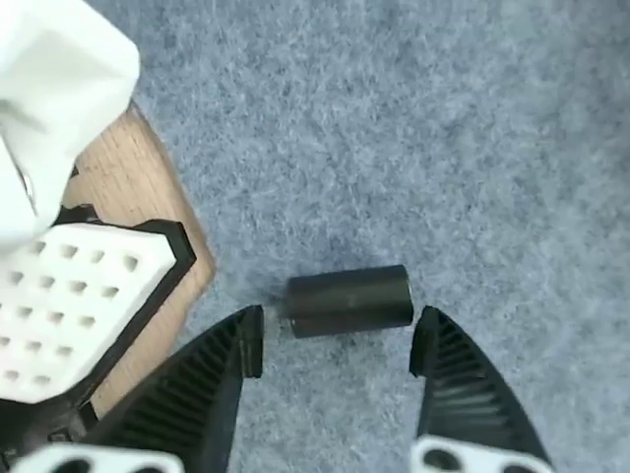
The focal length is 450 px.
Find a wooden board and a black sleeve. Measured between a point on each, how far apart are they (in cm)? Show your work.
Wooden board: pixel (129, 197), depth ≈ 13.9 cm
Black sleeve: pixel (349, 301), depth ≈ 12.2 cm
Gap in the image plane ≈ 7.3 cm
Depth gap = 13.9 − 12.2 = 1.7 cm
Distance = √(gap in the image plane² + depth gap²) = √(7.3² + 1.7²) = 7.5 cm
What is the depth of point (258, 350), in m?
0.113
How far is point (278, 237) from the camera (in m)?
0.135
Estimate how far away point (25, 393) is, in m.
0.125
